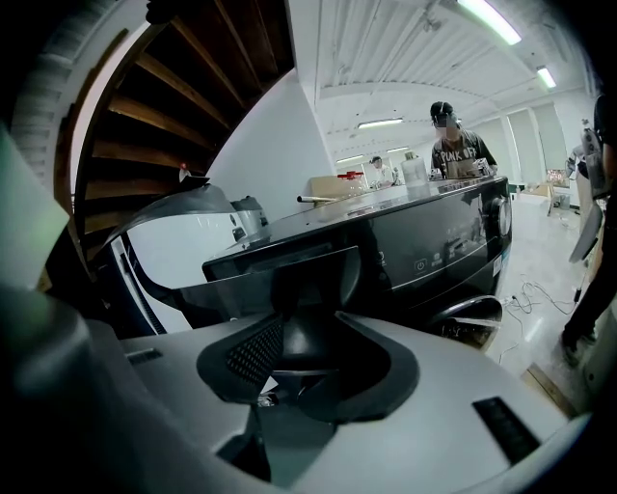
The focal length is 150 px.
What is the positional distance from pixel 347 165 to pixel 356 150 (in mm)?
1085

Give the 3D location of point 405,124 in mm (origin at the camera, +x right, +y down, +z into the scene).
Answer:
(2779, -3378, 3076)

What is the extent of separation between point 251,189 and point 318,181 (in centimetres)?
73.7

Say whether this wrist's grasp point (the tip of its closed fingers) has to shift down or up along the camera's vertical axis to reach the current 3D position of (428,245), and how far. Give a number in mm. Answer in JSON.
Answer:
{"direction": "up", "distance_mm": 49}

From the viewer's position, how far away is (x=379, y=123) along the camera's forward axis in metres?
2.706

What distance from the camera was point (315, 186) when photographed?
4.768 feet

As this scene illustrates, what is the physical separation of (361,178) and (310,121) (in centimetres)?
101.0

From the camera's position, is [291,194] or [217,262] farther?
[291,194]

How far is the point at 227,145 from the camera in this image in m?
1.299

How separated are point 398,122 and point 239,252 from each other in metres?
4.445

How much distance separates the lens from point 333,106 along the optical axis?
2.096 m

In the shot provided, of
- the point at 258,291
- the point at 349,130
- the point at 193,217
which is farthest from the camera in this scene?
the point at 349,130

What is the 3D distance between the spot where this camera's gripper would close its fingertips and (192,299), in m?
0.120

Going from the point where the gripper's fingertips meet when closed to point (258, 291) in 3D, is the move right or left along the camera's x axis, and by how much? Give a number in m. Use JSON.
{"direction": "left", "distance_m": 0.037}

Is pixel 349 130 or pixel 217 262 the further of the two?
pixel 349 130

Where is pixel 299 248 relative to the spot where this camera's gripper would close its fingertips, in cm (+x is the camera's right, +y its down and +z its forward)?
(-0.4, -4.6, 5.2)

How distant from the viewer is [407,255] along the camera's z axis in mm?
148

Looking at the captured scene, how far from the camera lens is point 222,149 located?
1.305 metres

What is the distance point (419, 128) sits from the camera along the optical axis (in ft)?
10.614

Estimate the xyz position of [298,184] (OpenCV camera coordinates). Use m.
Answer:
(-0.117, -0.619, 1.520)

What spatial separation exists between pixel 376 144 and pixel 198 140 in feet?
16.884

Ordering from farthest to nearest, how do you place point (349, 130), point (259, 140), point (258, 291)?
point (349, 130) > point (259, 140) > point (258, 291)

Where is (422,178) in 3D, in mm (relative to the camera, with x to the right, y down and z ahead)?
(299, -165, 309)

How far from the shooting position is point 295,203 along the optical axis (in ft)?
5.165

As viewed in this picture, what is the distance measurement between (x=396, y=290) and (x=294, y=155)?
5.334 ft

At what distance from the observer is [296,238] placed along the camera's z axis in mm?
158

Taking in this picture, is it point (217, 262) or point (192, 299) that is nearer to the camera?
point (192, 299)
